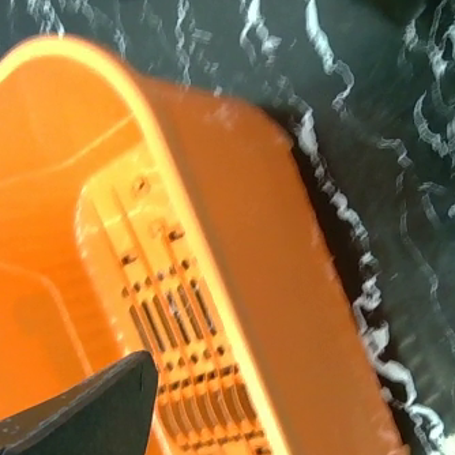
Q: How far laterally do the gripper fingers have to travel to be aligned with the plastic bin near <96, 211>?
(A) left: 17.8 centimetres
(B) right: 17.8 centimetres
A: A
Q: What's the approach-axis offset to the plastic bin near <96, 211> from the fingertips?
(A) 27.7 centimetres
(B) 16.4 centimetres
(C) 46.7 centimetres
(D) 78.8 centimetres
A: A
